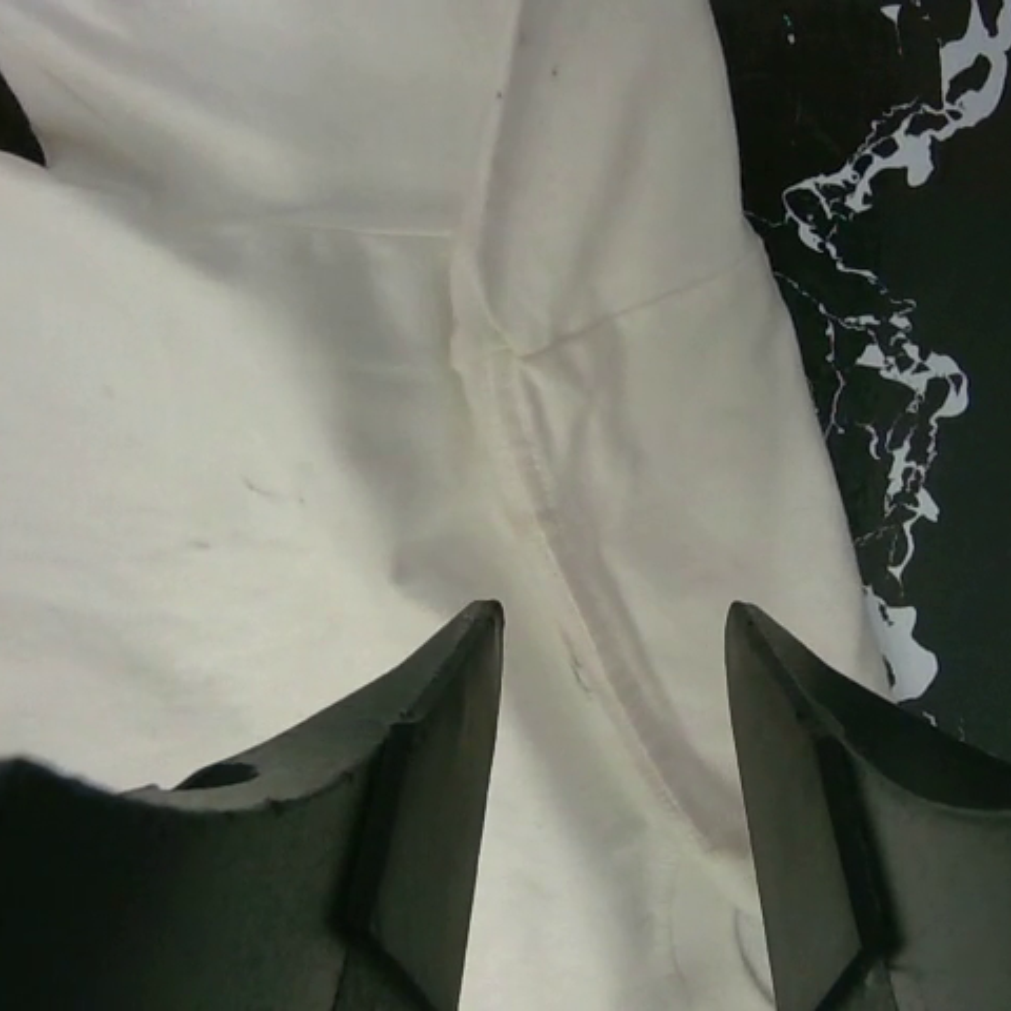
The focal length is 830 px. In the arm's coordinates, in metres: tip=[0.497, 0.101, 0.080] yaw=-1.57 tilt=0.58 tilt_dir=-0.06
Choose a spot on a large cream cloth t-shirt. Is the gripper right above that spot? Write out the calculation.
Large cream cloth t-shirt: pixel (375, 321)
Spot straight below the gripper: (604, 515)
Error right in the image ~ -0.054 m
Error up in the image ~ 0.050 m
Image right, in the arm's axes = (cos(yaw), sin(yaw)) = (cos(-1.57), sin(-1.57)) = (0.001, -1.000)
Image up, in the arm's axes = (-sin(yaw), cos(yaw)) = (1.000, 0.001)
Move = error right * image right + error up * image up = -0.054 * (0.001, -1.000) + 0.050 * (1.000, 0.001) = (0.050, 0.054) m
New position = tip + move = (0.497, 0.101) + (0.050, 0.054) = (0.547, 0.155) m
Length of the move = sqrt(0.050**2 + 0.054**2) = 0.074 m
Lined up (within 0.02 m)? 0.074 >= 0.02, so no
